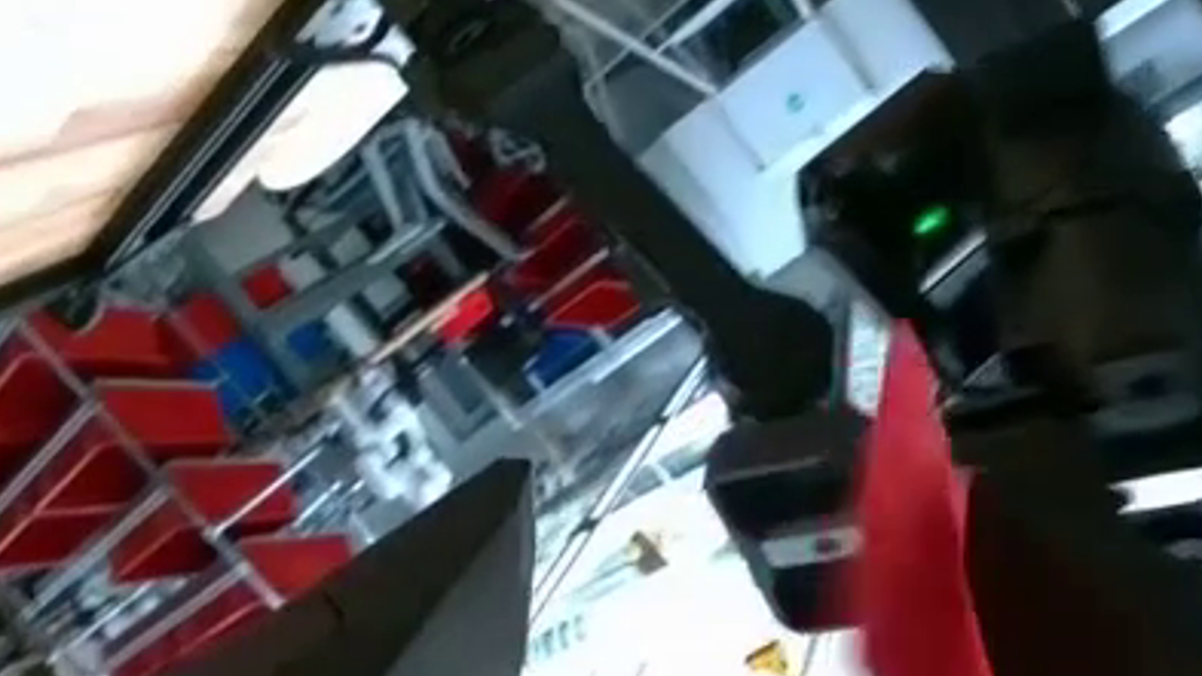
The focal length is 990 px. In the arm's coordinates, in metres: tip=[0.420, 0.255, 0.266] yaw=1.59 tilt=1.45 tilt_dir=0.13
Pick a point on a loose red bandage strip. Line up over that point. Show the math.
Loose red bandage strip: pixel (928, 561)
Spot straight below the gripper: above the image
Error right in the image ~ 0.010 m
Error up in the image ~ 0.002 m
Image right, in the arm's axes = (cos(yaw), sin(yaw)) = (cos(1.59), sin(1.59)) = (-0.019, 1.000)
Image up, in the arm's axes = (-sin(yaw), cos(yaw)) = (-1.000, -0.019)
Move = error right * image right + error up * image up = 0.010 * (-0.019, 1.000) + 0.002 * (-1.000, -0.019) = (-0.002, 0.010) m
Goal = tip + move = (0.420, 0.255) + (-0.002, 0.010) = (0.418, 0.265) m
Length of the move = sqrt((-0.002)**2 + 0.010**2) = 0.010 m
Lined up already (within 0.02 m)? 0.010 < 0.02, so yes
